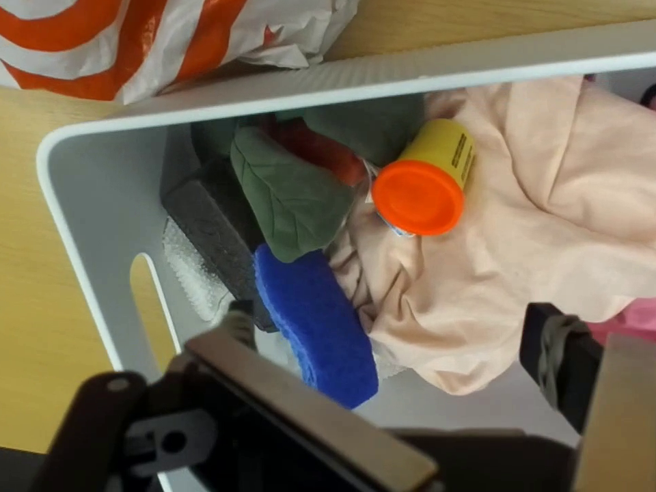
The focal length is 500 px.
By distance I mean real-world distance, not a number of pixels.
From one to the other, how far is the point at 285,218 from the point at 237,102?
0.08 m

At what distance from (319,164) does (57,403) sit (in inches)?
17.36

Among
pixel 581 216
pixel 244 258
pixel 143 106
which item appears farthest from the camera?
pixel 244 258

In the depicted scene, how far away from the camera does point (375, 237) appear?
32.5 cm

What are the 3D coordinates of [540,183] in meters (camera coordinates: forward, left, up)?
(0.296, -0.121, 0.036)

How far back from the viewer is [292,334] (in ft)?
1.00

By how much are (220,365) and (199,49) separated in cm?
23.5

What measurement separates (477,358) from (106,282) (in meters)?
0.24

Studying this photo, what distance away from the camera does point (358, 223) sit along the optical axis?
329 mm

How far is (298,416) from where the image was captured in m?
0.09

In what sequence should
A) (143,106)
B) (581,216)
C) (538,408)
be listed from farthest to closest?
1. (538,408)
2. (581,216)
3. (143,106)

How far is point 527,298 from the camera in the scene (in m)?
0.30

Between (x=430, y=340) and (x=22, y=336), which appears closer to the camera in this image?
(x=430, y=340)

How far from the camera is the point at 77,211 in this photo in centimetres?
25.5

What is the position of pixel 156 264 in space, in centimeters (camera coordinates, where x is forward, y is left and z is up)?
(33.8, 11.8, -1.2)

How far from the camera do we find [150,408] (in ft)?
0.34

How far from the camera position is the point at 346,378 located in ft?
1.04

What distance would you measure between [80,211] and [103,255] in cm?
3.1

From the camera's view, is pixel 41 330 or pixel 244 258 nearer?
pixel 244 258

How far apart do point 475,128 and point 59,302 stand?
1.302ft

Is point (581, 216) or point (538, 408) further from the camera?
point (538, 408)

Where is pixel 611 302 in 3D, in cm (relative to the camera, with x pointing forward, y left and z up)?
(29.8, -16.1, -3.2)

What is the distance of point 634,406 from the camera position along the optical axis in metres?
0.10
